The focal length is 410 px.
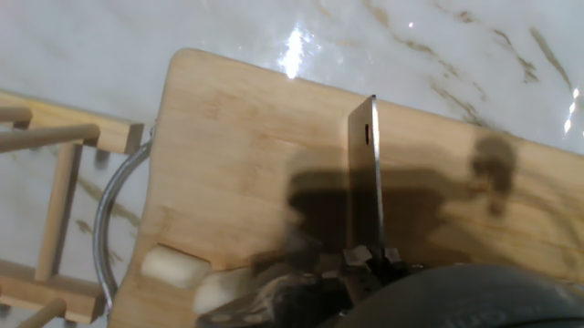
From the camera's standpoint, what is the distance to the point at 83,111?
0.26m

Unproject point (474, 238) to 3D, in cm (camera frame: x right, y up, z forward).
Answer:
(11.1, -4.5, 26.1)

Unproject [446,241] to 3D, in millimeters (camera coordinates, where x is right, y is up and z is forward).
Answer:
(94, -47, 261)

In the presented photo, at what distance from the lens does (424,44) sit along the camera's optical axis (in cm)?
26.6

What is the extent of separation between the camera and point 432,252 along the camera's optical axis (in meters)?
0.26

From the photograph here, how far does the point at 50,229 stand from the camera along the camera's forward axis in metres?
0.27

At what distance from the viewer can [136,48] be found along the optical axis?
0.27m

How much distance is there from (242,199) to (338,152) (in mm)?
67

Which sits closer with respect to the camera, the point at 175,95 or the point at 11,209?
the point at 175,95

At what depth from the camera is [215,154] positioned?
25.5cm

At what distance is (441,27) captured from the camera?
0.27 m

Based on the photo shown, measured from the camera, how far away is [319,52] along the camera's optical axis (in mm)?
266

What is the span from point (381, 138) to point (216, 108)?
0.336ft

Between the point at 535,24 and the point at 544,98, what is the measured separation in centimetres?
4.8

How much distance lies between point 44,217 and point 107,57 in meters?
0.12

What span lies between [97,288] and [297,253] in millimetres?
137

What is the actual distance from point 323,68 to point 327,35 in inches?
0.84

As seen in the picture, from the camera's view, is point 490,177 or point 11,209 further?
point 11,209

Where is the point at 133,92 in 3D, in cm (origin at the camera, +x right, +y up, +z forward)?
(-10.7, 4.8, 26.9)

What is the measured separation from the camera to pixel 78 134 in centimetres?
23.1

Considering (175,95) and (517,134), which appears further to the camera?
(517,134)
